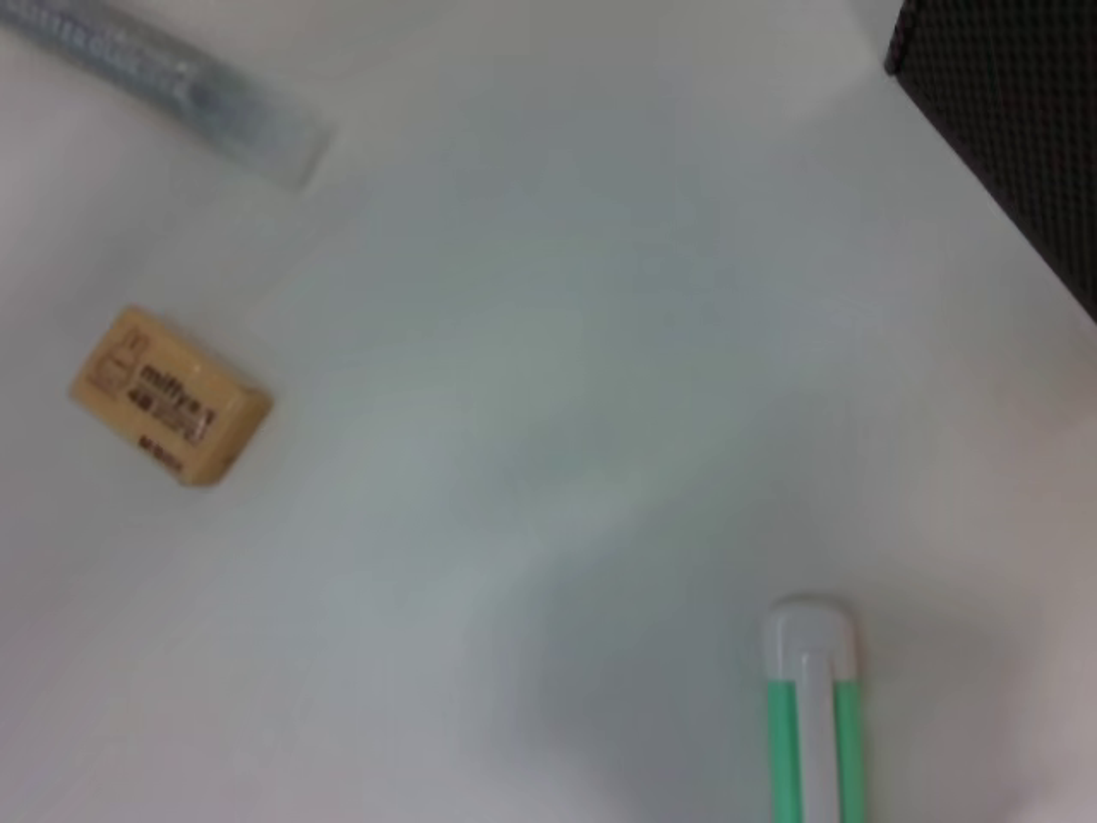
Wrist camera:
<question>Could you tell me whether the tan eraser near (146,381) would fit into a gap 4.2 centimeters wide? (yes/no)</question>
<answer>yes</answer>
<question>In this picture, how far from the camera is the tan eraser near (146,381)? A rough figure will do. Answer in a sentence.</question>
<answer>The tan eraser near (146,381) sits 0.20 meters from the camera.</answer>
